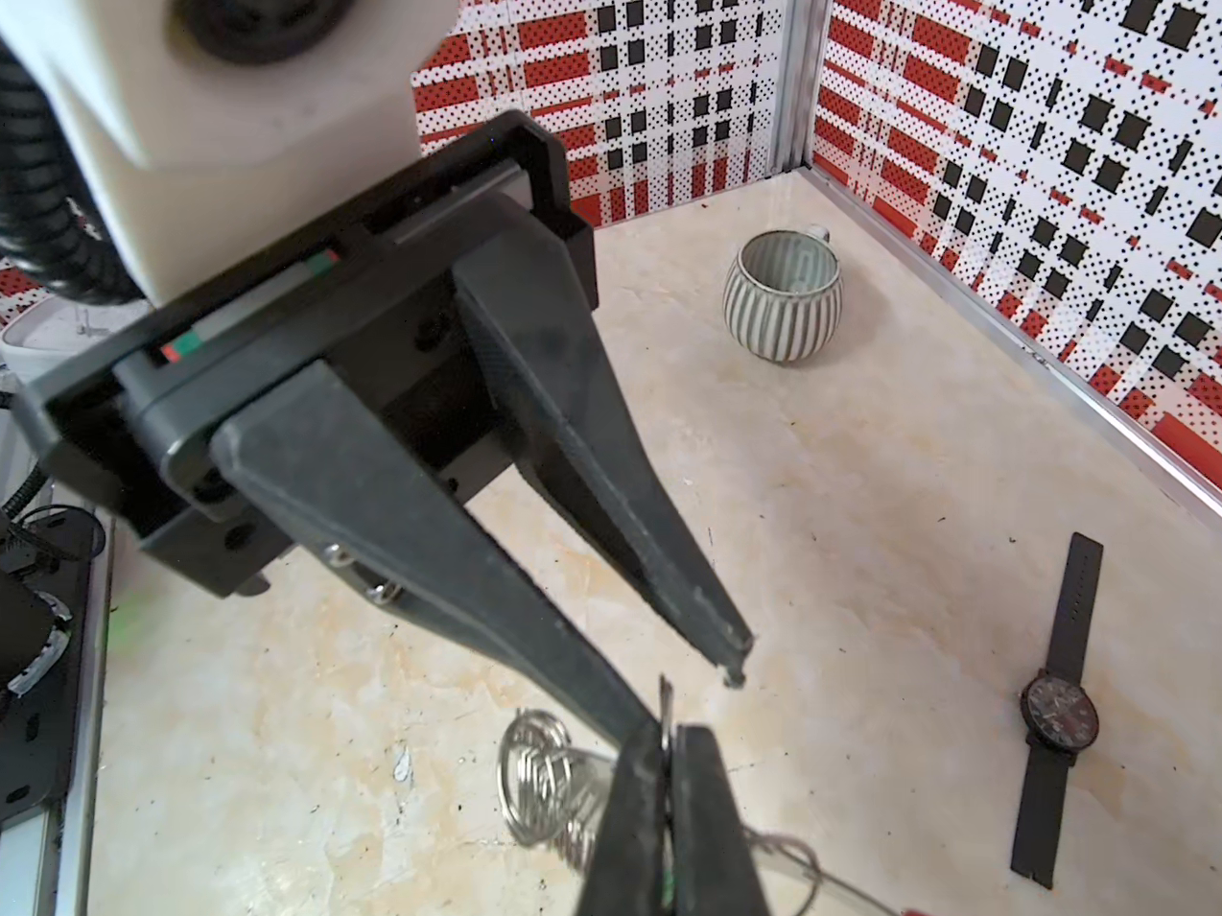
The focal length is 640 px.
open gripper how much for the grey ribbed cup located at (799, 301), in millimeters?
It measures about 94 millimeters.
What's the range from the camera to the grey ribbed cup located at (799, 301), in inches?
It's roughly 20.1 inches from the lens.
